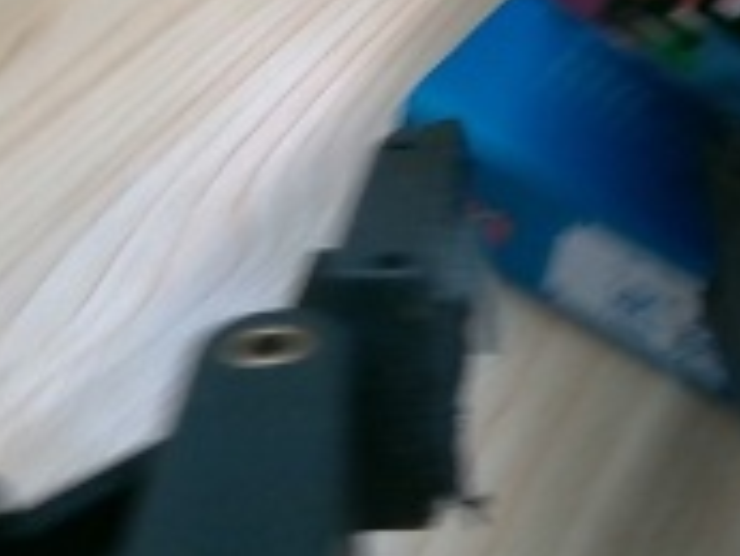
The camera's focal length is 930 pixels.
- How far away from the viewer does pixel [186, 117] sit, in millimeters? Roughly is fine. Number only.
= 200
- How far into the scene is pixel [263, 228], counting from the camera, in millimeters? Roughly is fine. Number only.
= 182
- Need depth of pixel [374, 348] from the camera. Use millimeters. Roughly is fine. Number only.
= 82
